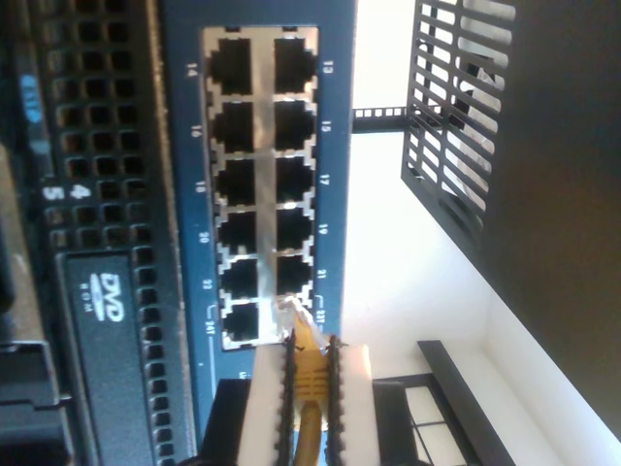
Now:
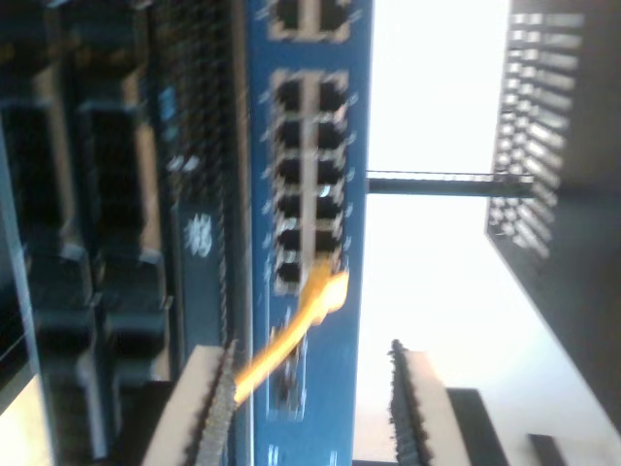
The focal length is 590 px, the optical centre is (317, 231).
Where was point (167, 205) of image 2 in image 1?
[46, 255]
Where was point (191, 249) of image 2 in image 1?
[95, 313]
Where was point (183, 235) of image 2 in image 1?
[80, 294]
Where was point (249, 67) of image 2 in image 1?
[162, 25]
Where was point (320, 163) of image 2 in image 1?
[281, 162]
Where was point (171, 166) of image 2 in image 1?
[47, 194]
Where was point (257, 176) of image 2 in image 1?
[187, 193]
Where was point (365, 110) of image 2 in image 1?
[345, 83]
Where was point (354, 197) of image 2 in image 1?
[331, 209]
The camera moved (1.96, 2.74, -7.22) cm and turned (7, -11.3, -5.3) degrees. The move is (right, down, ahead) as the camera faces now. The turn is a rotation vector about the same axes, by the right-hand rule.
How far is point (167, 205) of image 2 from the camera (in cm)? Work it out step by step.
Same point in image 1: (46, 255)
Lens distortion: small
Corrected for the turn = (46, 255) rotated by (-7, 11.3, 5.3) degrees = (171, 305)
Shift in y = 305 - 205 = 100 px
Pixels from centre = 305 - 231 = 74 px
Depth = (focal length · move down - pixels from centre · move ahead) / shift = (590 · 2.74 - 74 · (-7.22)) / 100 = (1616.6 - (-534.28)) / 100 = 2150.88 / 100 = 21.5 cm
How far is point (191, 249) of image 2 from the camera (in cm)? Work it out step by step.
Same point in image 1: (95, 313)
Lens distortion: small
Corrected for the turn = (95, 313) rotated by (-7, 11.3, 5.3) degrees = (207, 367)
Shift in y = 367 - 249 = 118 px
Pixels from centre = 367 - 231 = 136 px
Depth = (focal length · move down - pixels from centre · move ahead) / shift = (590 · 2.74 - 136 · (-7.22)) / 118 = (1616.6 - (-981.92)) / 118 = 2598.52 / 118 = 22.0 cm
